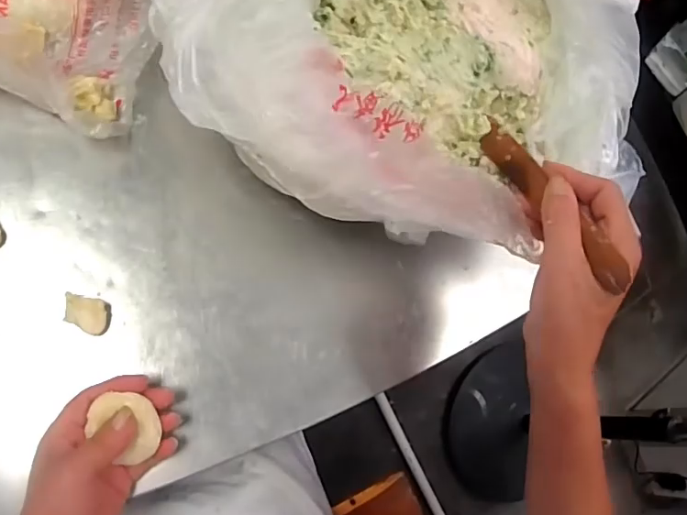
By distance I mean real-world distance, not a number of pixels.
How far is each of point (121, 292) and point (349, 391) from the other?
0.206 metres

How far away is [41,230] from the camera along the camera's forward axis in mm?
431

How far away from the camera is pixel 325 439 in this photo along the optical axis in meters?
1.322

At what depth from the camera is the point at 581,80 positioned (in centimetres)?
42.9

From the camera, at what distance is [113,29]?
45.6cm

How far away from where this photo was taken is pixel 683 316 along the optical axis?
1.631 metres

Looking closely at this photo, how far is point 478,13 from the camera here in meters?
0.437

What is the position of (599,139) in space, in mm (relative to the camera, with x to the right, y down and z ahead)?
(209, -90, 417)

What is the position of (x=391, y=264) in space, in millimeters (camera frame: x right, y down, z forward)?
(42, 6, 499)

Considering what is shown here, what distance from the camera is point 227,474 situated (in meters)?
0.544

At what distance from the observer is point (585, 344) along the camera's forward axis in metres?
0.324

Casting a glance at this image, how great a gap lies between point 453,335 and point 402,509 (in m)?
0.271

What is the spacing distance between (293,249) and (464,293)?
161 mm

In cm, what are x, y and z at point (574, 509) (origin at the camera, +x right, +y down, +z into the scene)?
(15.6, 17.5, 33.3)

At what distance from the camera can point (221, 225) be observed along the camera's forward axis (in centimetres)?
47.4

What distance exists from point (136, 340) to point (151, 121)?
0.191 m

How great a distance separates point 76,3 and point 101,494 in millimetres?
417
